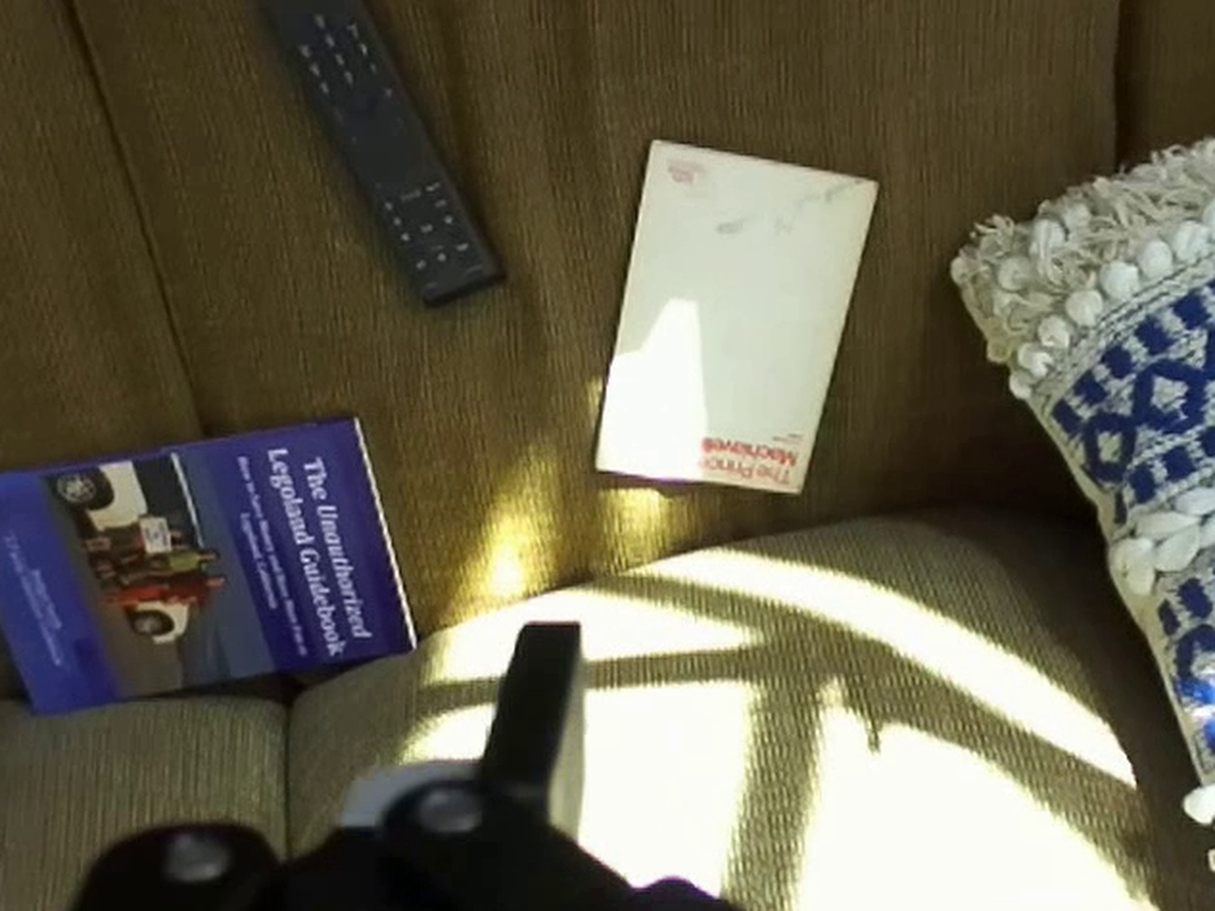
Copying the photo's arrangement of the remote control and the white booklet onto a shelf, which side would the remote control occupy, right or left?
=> Left.
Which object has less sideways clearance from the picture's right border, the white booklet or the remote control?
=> The white booklet.
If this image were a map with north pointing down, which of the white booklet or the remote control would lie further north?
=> The white booklet.
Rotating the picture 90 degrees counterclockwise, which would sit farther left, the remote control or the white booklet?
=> The remote control.
